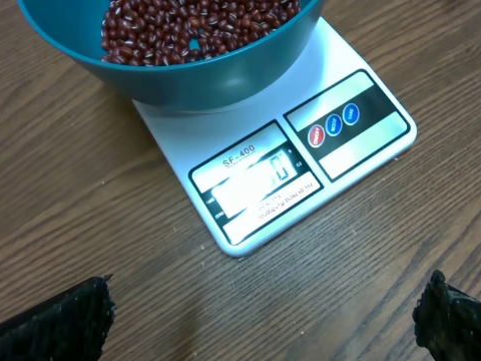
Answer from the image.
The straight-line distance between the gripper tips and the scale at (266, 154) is one hundred twenty-five millimetres.
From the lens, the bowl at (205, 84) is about one hundred fifty-two millimetres away.
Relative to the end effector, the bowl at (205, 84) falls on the left.
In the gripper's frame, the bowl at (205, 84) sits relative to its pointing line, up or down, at forty-six millimetres up.
